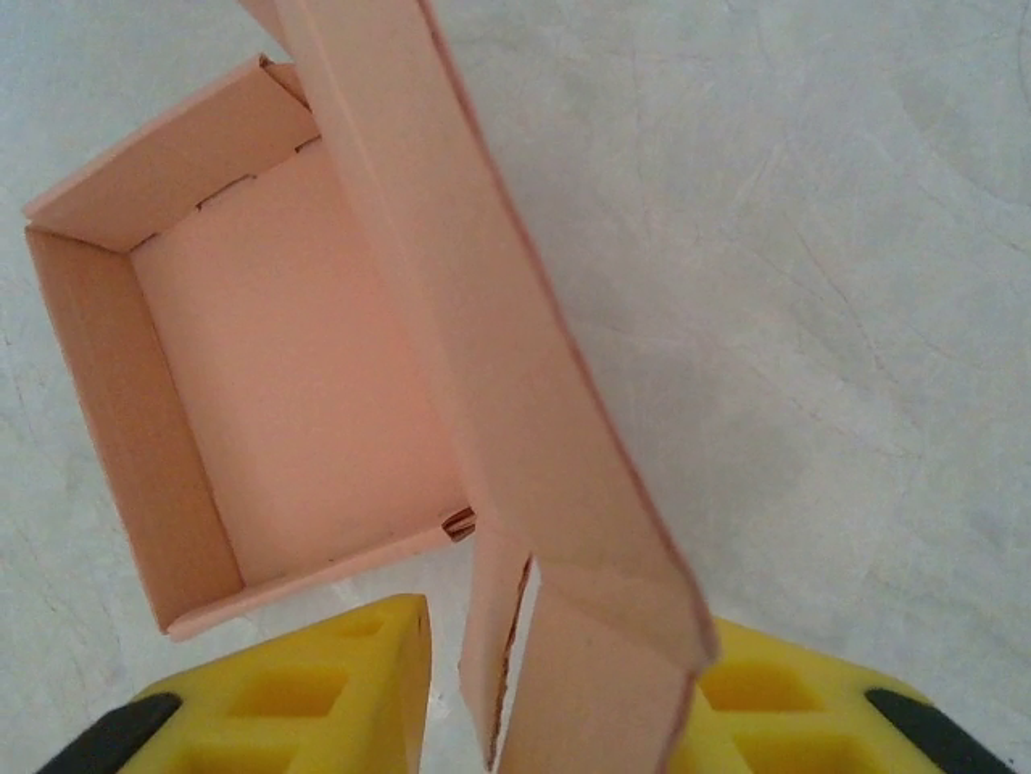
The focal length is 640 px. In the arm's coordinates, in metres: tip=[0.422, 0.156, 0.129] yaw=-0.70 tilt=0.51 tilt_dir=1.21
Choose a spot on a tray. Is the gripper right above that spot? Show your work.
Tray: at (308, 371)
Going straight down, the gripper lands at: (580, 502)
Gap right in the picture ≈ -0.098 m
Gap up in the picture ≈ 0.045 m
Picture right, in the arm's axes = (cos(yaw), sin(yaw)) = (cos(-0.70), sin(-0.70)) = (0.765, -0.644)
Picture up, in the arm's axes = (-sin(yaw), cos(yaw)) = (0.644, 0.765)
Move = gap right × picture right + gap up × picture up = -0.098 × (0.765, -0.644) + 0.045 × (0.644, 0.765) = (-0.046, 0.098) m
Goal = tip + move = (0.422, 0.156) + (-0.046, 0.098) = (0.376, 0.254) m
Length of the move = √((-0.046)² + 0.098²) = 0.108 m
Lined up (within 0.02 m)? 0.108 ≥ 0.02, so no
